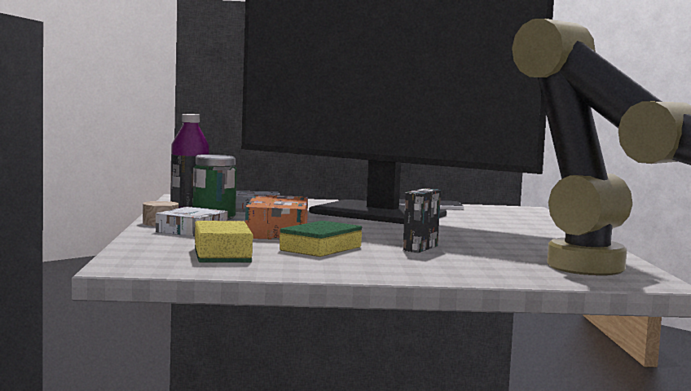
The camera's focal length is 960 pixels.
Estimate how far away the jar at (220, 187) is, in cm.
160.0
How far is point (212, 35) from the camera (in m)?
2.127
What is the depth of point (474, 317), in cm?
223.9
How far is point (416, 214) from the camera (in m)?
1.377
